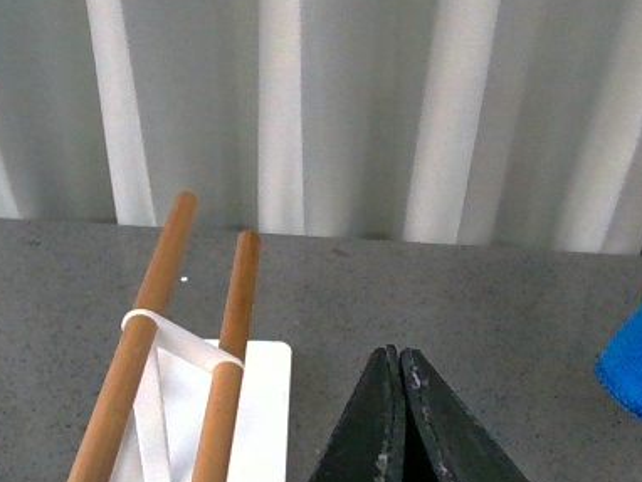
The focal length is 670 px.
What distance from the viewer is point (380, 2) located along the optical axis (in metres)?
0.551

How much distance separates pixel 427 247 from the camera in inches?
25.56

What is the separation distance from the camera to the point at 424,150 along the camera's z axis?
609 mm

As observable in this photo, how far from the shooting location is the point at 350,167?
0.628 m

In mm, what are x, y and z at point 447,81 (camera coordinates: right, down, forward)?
(106, -134, 560)

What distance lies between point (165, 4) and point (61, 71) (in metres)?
0.136

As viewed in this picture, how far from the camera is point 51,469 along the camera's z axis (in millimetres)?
410

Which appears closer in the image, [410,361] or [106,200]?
[410,361]

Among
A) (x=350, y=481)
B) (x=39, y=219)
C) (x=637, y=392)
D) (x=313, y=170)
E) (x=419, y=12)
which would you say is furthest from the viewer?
(x=39, y=219)

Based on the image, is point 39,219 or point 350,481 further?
point 39,219

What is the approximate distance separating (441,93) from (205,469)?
401 millimetres

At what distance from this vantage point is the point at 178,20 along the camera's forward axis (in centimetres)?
55.3

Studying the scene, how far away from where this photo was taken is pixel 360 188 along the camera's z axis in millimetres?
655

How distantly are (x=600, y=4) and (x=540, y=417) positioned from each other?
33.8 centimetres

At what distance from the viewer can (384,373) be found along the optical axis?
90 millimetres

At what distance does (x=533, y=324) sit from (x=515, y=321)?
1.5 cm

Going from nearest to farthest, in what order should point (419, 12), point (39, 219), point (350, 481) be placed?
point (350, 481), point (419, 12), point (39, 219)

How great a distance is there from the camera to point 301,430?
17.51 inches

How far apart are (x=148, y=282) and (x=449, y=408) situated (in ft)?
0.910

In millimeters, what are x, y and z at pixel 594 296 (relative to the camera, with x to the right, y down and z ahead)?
(243, 49, 594)

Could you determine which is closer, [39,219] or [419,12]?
[419,12]

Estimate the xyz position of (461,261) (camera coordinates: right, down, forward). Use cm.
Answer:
(13.2, 1.9, 63.2)

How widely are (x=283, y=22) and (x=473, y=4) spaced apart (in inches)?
5.89
